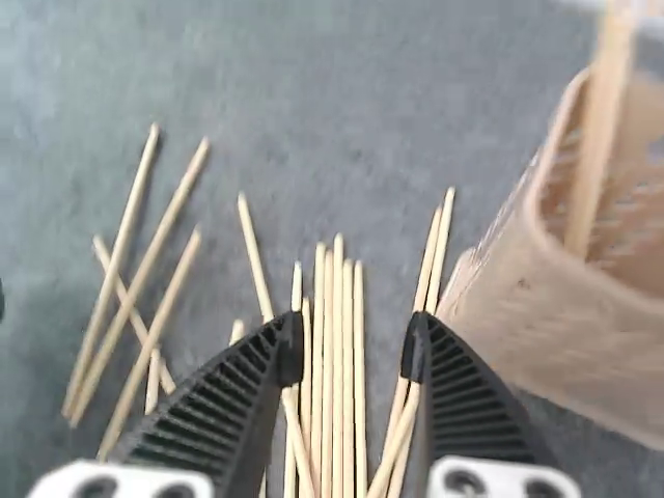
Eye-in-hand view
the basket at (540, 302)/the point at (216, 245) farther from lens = The point at (216, 245)
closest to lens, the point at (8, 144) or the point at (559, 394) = The point at (559, 394)
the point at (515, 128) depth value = 13.2 inches
